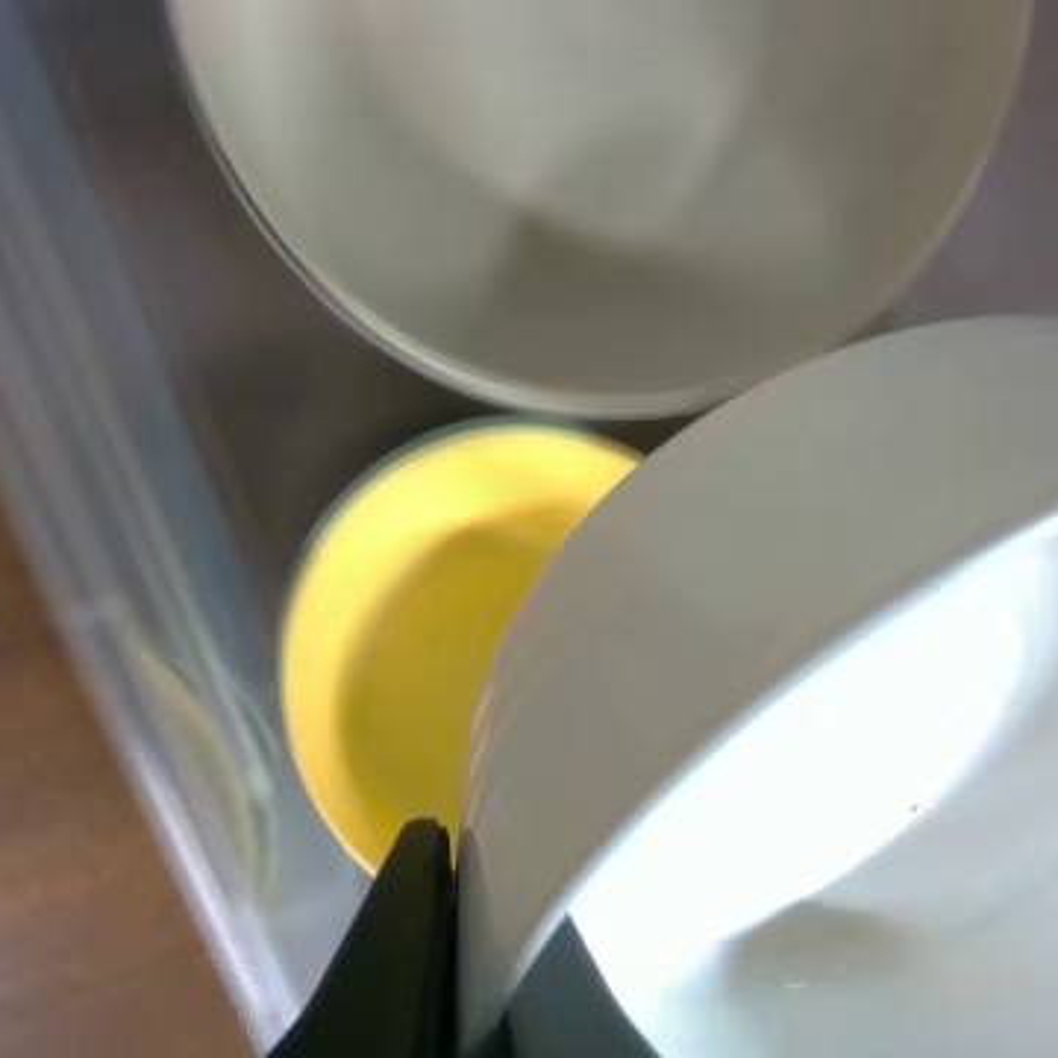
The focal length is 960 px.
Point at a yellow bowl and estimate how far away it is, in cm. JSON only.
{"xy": [433, 545], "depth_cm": 24.1}
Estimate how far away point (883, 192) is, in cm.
24.5
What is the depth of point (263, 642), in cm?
28.6
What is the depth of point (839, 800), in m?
0.12
